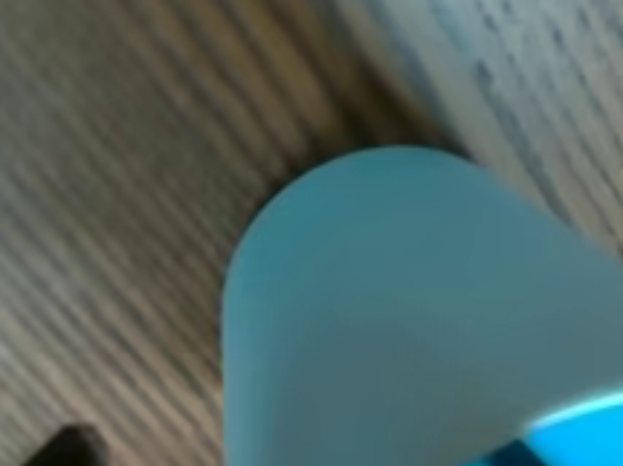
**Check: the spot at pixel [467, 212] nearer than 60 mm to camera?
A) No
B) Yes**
A

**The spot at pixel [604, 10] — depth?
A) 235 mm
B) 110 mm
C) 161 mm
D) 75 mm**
C

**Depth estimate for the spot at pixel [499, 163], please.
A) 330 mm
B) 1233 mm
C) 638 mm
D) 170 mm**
D

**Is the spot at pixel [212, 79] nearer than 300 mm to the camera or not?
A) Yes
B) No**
A

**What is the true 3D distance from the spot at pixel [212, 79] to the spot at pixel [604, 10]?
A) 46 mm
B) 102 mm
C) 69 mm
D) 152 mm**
C

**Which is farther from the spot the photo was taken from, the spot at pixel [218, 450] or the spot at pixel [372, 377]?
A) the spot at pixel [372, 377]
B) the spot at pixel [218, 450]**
B

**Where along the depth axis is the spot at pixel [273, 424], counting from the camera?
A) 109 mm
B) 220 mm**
A

